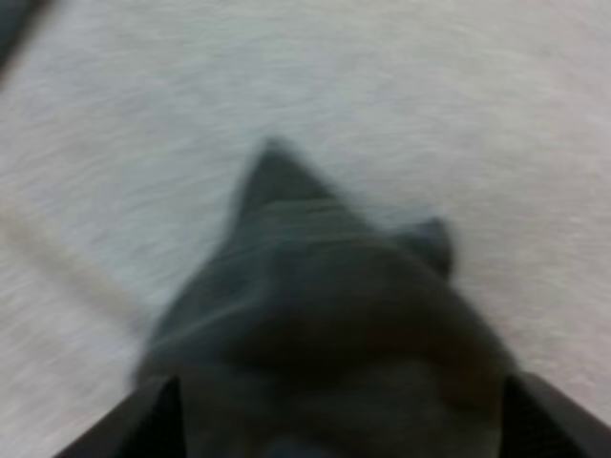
* **pixel <526, 178> depth from viewpoint (cm):** 33
* **measured depth of pixel <478, 113> (cm):** 34
* **depth to pixel <170, 89> (cm):** 34
* **real distance pixel <478, 113> to pixel <558, 241> (cm):** 9
* **pixel <526, 178> to pixel <73, 356> dist (cm):** 27
* **pixel <69, 395> camera range (cm):** 31
